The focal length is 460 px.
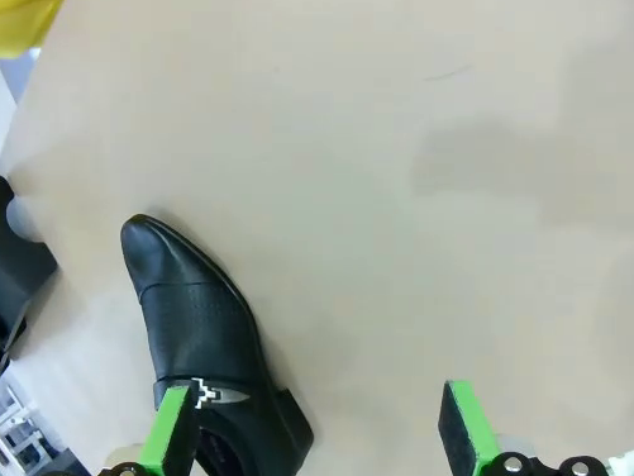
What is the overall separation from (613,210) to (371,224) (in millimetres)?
155

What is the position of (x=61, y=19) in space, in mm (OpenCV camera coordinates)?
(-250, -219, 369)

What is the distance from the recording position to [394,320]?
323 mm

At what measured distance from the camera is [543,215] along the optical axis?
249 millimetres

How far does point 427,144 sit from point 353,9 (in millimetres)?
94

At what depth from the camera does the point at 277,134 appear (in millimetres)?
311

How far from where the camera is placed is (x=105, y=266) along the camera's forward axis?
464mm

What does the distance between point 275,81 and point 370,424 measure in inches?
11.25

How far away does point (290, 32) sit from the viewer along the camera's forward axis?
0.914 feet

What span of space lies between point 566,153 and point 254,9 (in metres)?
0.217

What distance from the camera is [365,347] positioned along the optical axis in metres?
0.343

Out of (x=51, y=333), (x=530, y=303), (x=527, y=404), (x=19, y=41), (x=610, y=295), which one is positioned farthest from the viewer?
(x=51, y=333)

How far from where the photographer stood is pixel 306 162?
309 millimetres

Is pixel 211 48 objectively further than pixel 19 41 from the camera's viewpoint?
No

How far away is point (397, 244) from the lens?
301 millimetres

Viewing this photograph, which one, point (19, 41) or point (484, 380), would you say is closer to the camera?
point (484, 380)

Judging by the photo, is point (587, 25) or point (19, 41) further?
point (19, 41)

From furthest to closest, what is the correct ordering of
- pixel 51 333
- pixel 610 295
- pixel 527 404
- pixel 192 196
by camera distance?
pixel 51 333, pixel 192 196, pixel 527 404, pixel 610 295

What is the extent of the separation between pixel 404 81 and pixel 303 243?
0.452 ft

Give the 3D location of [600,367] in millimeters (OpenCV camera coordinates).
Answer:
(192, 85, 260)

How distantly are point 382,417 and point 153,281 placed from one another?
223 mm

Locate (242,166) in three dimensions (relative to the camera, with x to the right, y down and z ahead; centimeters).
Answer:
(-5.5, -5.3, 33.4)

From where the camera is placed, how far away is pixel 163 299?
1.191 feet
